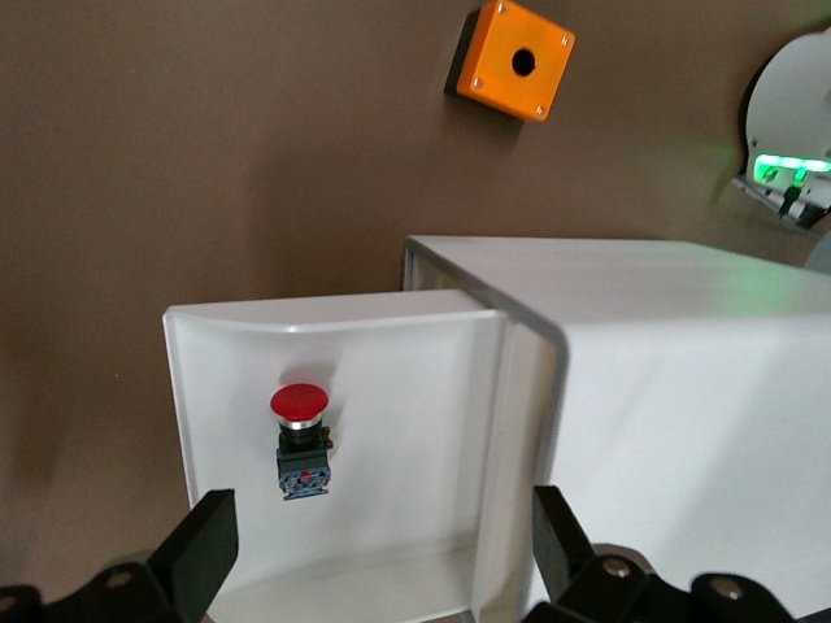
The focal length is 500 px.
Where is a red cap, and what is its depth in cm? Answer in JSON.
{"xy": [299, 401], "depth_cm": 34.4}
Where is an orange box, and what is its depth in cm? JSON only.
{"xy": [517, 55], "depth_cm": 42.2}
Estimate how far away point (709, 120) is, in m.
0.568
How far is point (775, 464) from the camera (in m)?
0.333
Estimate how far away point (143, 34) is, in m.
0.381
